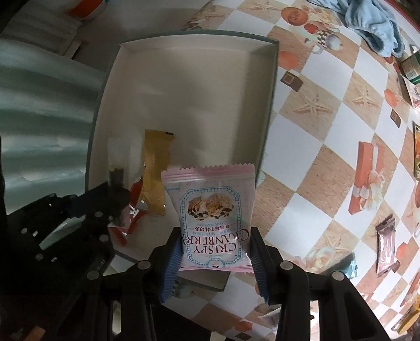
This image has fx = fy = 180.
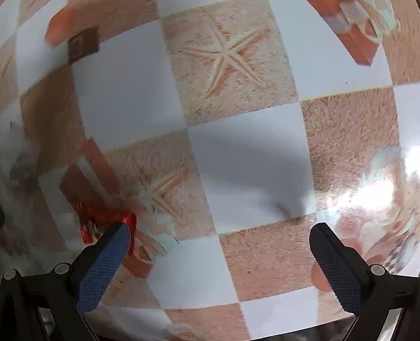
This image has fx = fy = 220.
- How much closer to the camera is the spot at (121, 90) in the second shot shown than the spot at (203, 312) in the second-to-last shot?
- 4.2 inches
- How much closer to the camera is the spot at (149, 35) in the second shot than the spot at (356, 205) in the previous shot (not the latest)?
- 2.7 inches
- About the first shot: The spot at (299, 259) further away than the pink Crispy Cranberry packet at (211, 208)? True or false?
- true
